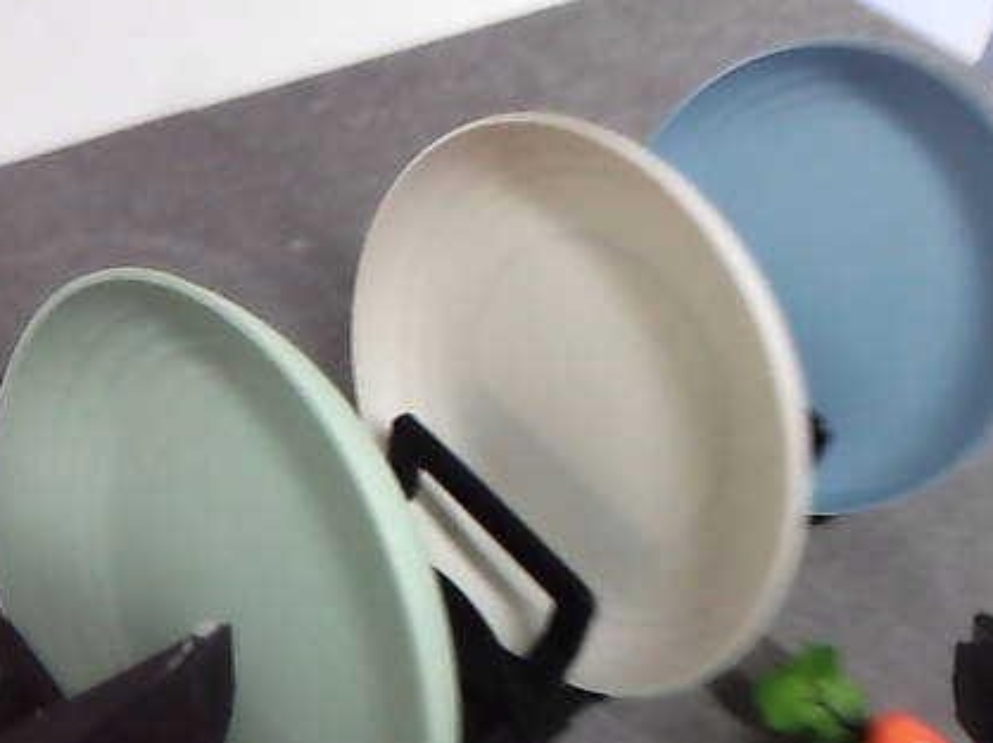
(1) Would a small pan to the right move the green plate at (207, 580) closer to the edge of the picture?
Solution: Yes.
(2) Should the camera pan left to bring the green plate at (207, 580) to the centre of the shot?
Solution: Yes.
